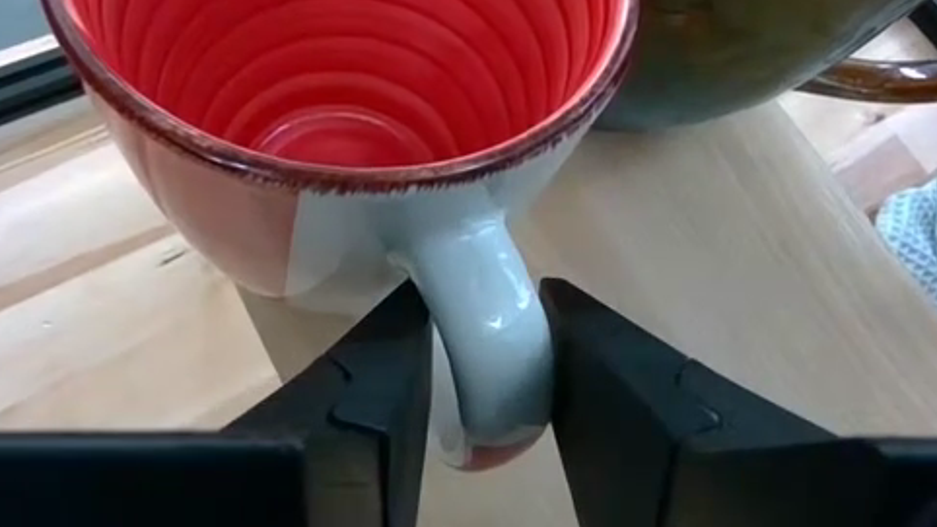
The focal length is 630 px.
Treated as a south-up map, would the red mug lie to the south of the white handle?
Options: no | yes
yes
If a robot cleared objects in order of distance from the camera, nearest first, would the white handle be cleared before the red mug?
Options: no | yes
yes
